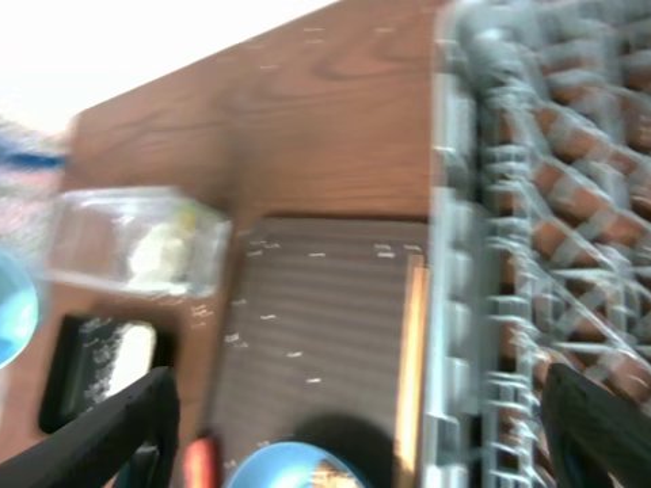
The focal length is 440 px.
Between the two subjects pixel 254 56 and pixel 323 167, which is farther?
pixel 254 56

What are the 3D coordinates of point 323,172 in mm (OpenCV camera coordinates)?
(-1, -85, 530)

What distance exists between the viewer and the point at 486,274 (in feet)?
1.162

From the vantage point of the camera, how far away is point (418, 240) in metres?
0.425

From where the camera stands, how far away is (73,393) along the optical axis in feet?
2.431

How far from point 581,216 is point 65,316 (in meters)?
0.771

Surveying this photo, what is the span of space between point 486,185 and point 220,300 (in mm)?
369

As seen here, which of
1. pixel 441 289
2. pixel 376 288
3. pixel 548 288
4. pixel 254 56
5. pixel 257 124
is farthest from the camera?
pixel 254 56

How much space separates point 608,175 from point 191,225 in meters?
0.449

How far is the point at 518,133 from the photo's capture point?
0.378m

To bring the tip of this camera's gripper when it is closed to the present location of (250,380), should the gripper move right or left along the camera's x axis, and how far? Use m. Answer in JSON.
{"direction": "left", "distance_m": 0.094}

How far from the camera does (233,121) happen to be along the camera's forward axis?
0.665 meters

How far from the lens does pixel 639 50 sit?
0.327 metres

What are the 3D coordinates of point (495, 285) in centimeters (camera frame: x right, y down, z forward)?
(14.4, 3.5, 36.1)

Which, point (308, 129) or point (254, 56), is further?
point (254, 56)

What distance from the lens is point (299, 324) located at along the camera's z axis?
1.623 feet

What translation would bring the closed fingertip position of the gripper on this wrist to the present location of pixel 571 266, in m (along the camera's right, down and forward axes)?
(0.184, -0.017, 0.232)

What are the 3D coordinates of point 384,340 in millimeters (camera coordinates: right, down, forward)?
(58, 94, 424)

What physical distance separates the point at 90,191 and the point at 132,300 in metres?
0.174

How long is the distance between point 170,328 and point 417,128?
432 millimetres

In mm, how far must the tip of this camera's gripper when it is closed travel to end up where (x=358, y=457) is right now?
359

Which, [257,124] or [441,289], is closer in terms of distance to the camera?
[441,289]

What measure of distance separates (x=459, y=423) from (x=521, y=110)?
272 millimetres

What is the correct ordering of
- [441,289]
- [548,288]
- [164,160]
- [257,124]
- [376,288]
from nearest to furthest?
[441,289]
[548,288]
[376,288]
[257,124]
[164,160]

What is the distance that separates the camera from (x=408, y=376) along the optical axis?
0.398 m

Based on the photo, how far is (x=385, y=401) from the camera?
408mm

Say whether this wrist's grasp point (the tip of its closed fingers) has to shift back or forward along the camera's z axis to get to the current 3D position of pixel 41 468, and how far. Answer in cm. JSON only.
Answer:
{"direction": "back", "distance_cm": 3.4}
